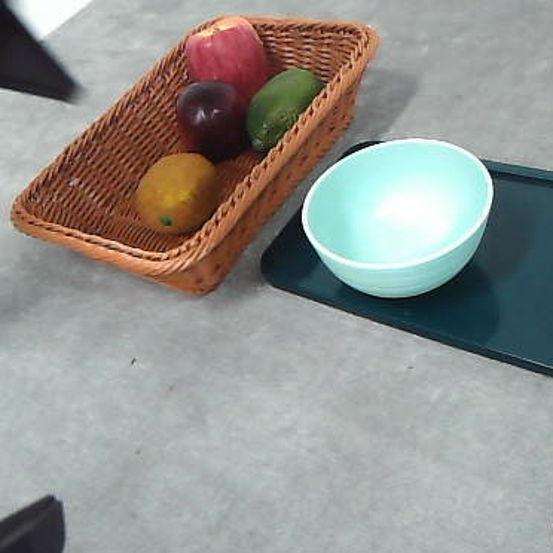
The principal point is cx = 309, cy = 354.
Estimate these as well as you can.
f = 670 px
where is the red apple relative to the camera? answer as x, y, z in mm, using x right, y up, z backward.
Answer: (-69, 254, -563)
